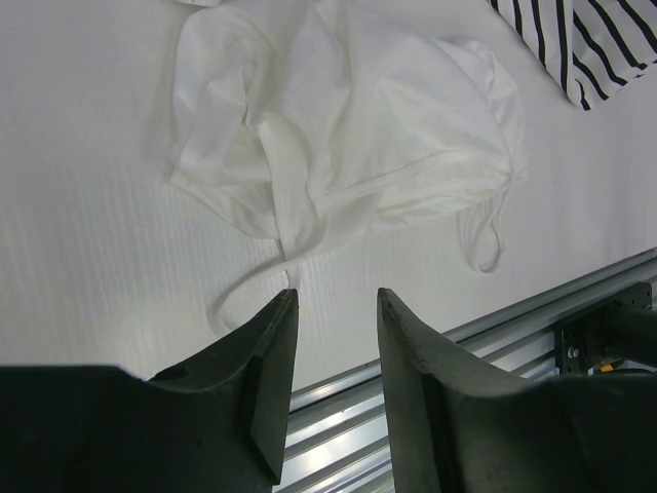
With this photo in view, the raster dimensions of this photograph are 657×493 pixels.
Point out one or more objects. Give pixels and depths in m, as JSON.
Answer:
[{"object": "table", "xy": [93, 278], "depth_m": 0.218}]

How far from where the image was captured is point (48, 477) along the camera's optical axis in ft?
0.095

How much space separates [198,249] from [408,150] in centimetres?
15.7

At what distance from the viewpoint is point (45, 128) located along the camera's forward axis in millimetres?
200

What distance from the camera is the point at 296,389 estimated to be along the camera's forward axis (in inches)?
11.31

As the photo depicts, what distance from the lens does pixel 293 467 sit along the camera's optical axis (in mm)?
290

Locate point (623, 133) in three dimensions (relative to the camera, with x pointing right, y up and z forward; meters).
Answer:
(0.344, 0.135, 0.470)

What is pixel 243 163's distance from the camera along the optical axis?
225 millimetres

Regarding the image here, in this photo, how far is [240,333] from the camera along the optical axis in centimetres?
9.9

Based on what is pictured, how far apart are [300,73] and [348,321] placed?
0.176 meters

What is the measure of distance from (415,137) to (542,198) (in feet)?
0.646

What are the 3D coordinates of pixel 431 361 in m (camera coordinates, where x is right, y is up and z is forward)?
(0.020, -0.023, 0.081)

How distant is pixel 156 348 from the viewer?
23.7 centimetres

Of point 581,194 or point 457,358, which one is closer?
point 457,358

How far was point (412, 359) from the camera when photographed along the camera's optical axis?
82 mm

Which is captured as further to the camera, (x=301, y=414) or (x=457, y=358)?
(x=301, y=414)

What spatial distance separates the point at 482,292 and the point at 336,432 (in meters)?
0.184

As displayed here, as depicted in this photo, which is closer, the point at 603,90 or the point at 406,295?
the point at 406,295
